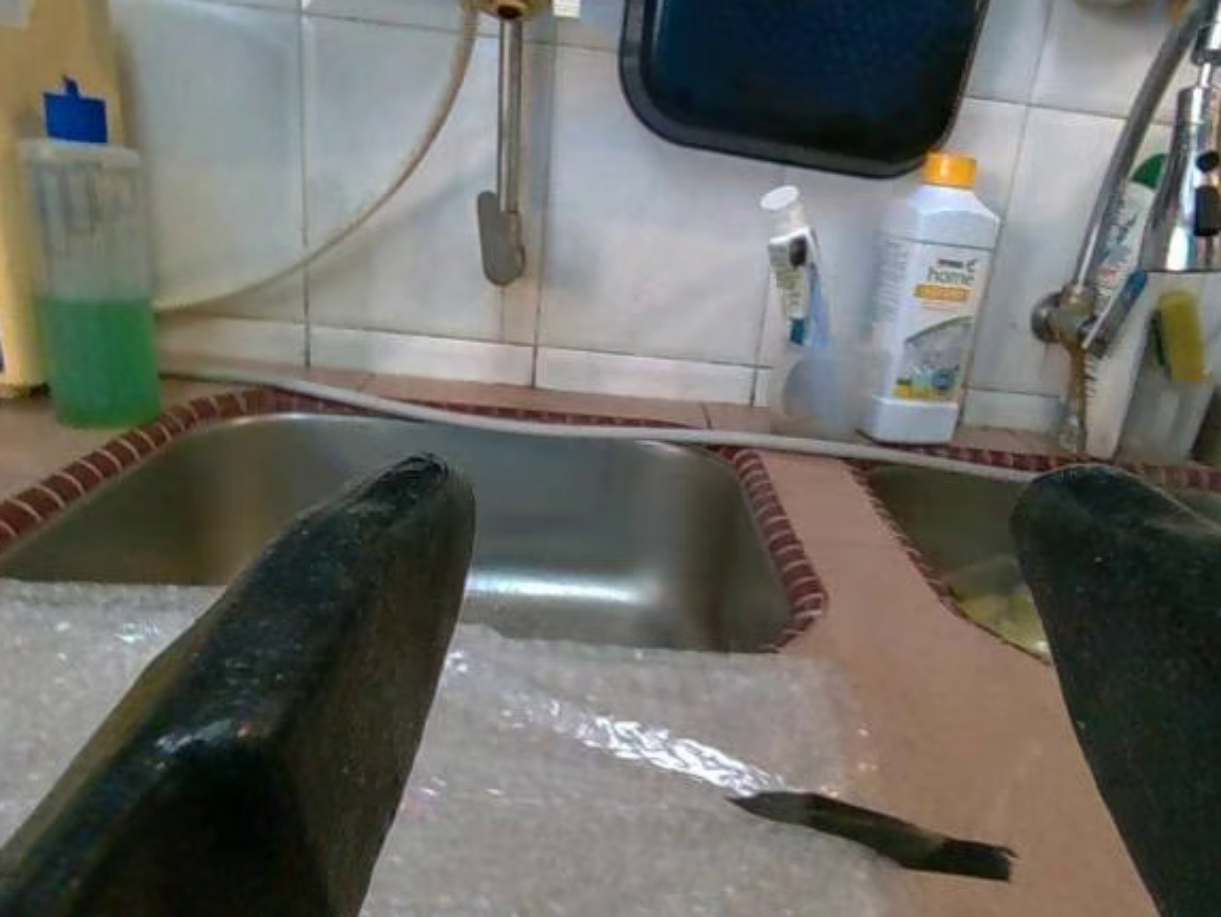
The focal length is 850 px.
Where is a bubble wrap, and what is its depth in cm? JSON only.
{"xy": [479, 788], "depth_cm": 25.4}
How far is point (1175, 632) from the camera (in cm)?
7.3
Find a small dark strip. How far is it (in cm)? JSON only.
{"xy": [873, 830], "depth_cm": 26.7}
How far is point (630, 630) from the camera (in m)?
0.653
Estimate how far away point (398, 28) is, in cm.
64.0
